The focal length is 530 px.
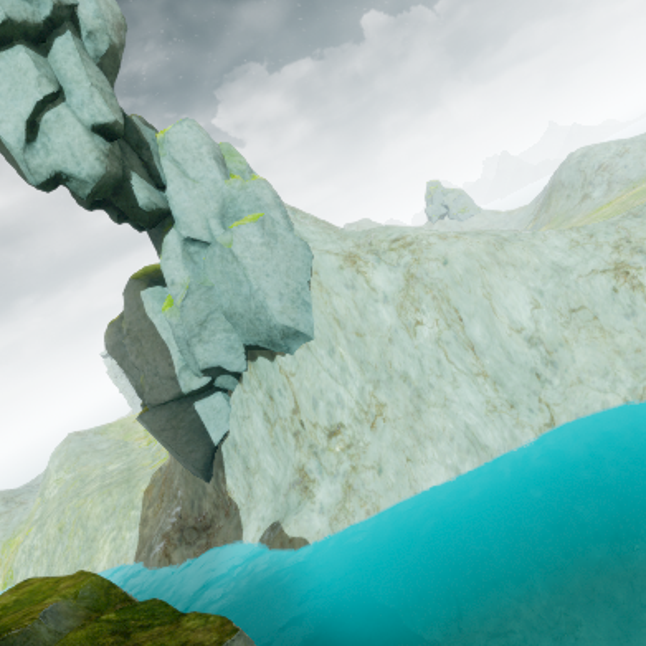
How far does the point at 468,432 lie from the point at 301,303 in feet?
32.6

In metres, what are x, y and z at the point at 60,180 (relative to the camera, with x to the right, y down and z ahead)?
(-10.17, -5.41, 22.94)

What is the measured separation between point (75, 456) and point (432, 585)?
42112 mm

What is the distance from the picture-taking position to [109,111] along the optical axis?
22777 mm

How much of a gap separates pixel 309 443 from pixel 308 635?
8456mm

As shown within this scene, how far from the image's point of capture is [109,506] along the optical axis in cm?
3968

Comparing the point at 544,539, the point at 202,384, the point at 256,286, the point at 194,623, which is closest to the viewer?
the point at 194,623

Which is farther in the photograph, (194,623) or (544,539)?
(544,539)

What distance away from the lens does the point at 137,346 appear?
29185 millimetres

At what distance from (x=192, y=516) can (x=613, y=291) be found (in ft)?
83.1

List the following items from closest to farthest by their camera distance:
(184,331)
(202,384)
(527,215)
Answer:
1. (184,331)
2. (202,384)
3. (527,215)

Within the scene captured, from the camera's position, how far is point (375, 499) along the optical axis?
22.6 meters

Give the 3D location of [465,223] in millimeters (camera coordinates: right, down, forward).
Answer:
(20066, -13550, 73874)

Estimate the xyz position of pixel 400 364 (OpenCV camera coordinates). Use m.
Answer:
(3.65, 1.98, 24.12)

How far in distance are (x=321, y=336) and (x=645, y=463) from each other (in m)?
15.1

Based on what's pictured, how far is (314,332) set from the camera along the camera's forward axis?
25948mm

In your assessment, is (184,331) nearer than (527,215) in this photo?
Yes

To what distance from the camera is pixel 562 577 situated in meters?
18.4

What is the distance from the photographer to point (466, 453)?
21685 millimetres

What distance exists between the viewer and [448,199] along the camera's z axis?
7560cm

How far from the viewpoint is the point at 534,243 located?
24.7m

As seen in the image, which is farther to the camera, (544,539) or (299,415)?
(299,415)

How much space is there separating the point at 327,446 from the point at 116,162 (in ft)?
49.7
